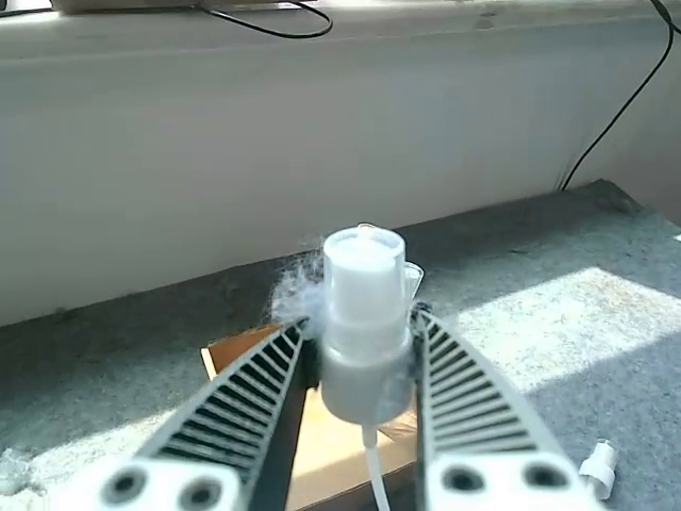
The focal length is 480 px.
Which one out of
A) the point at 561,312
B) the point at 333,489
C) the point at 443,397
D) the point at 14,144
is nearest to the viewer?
the point at 443,397

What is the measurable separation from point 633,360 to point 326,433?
295mm

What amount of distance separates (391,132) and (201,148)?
0.658 ft

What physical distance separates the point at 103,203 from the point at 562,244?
51.0 centimetres

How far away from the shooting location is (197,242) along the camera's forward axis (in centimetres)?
49.0

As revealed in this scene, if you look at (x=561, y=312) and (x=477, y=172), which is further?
(x=477, y=172)

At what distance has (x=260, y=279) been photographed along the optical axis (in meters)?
0.517

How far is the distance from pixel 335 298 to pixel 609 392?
0.398 metres

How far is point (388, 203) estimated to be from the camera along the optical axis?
1.886ft

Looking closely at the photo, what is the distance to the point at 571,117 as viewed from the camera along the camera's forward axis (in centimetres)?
62.6

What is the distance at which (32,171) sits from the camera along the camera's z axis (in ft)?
1.267

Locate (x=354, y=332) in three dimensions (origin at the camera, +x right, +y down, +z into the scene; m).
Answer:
(0.004, 0.018, 0.114)

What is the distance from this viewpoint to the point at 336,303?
114 millimetres

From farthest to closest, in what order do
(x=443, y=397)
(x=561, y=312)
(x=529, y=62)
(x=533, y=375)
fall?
(x=529, y=62)
(x=561, y=312)
(x=533, y=375)
(x=443, y=397)

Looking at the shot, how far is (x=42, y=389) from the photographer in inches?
15.68

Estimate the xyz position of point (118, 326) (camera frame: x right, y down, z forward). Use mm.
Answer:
(-209, 67, 455)

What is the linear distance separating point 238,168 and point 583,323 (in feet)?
1.229

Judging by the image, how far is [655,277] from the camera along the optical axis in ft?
1.793

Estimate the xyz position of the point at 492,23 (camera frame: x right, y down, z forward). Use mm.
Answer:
(147, -224, 466)

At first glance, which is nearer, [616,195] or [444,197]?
[444,197]

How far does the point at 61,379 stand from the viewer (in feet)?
1.334

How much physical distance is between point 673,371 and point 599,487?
0.170 m

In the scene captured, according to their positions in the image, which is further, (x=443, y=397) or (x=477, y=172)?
(x=477, y=172)
